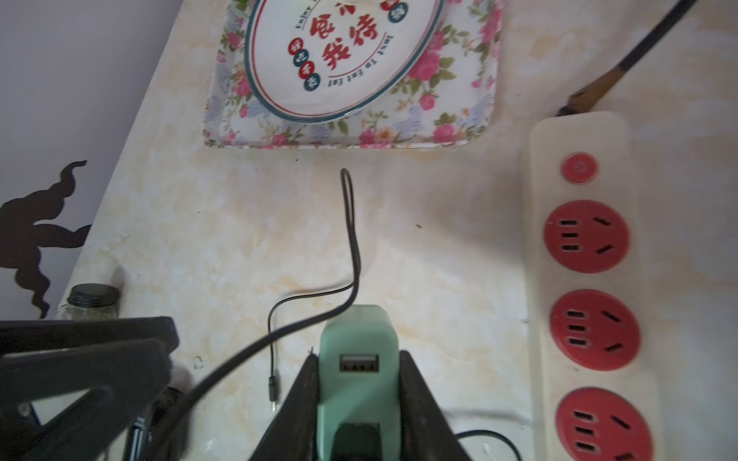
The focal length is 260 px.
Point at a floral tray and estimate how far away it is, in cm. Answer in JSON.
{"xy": [434, 109], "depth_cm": 21.1}
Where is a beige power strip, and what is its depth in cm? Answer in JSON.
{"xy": [593, 133], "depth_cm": 14.7}
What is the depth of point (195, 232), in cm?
29.8
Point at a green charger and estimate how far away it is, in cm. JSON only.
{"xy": [359, 349], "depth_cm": 8.1}
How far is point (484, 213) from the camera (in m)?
0.188
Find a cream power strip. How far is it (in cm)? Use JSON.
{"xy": [593, 377], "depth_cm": 13.1}
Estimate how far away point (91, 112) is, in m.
0.391
